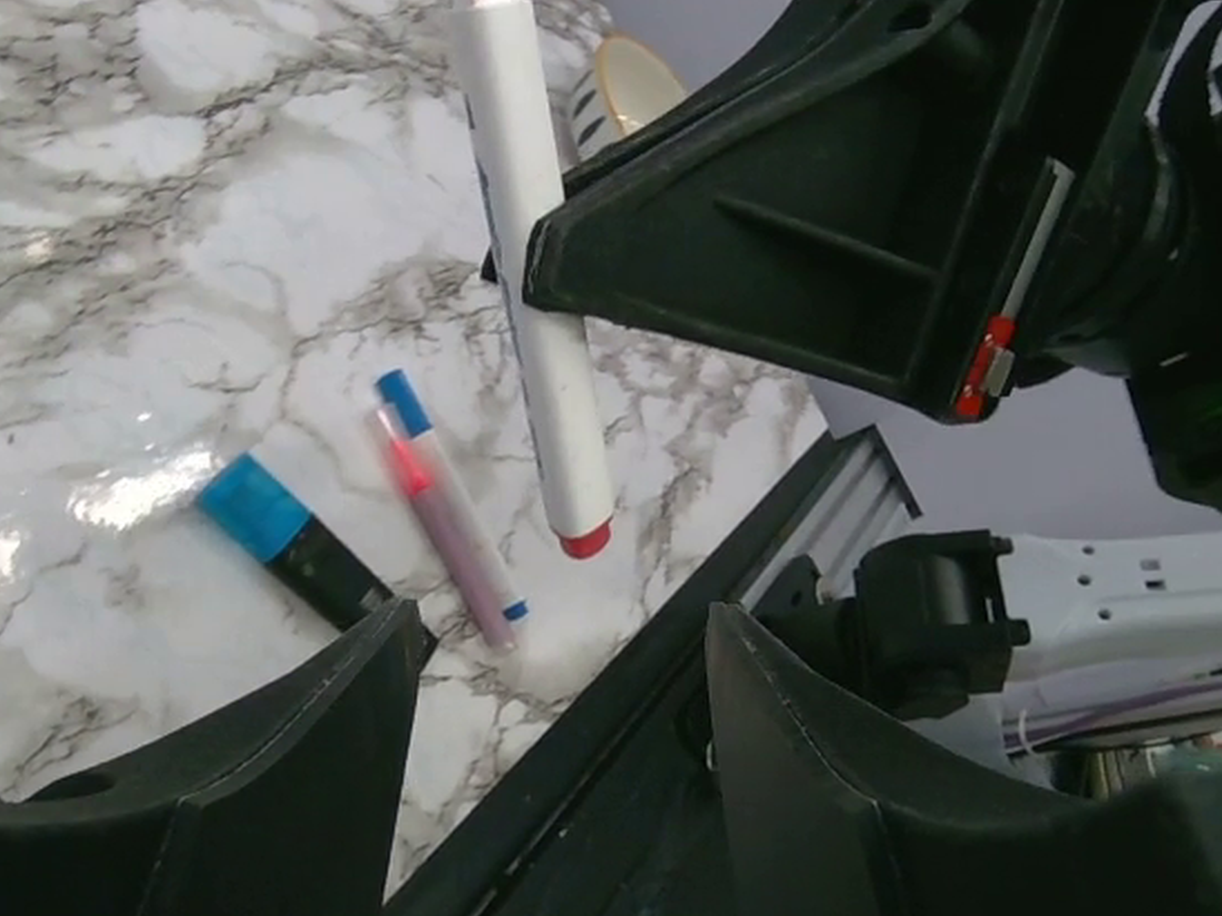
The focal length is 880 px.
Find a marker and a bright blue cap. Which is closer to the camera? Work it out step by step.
Marker: pixel (395, 391), depth ≈ 38.1 cm
Bright blue cap: pixel (246, 498), depth ≈ 30.8 cm
Depths: 30.8 < 38.1
Closer: bright blue cap
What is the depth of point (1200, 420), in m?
0.241
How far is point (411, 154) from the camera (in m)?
0.451
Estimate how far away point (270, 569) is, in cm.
32.0
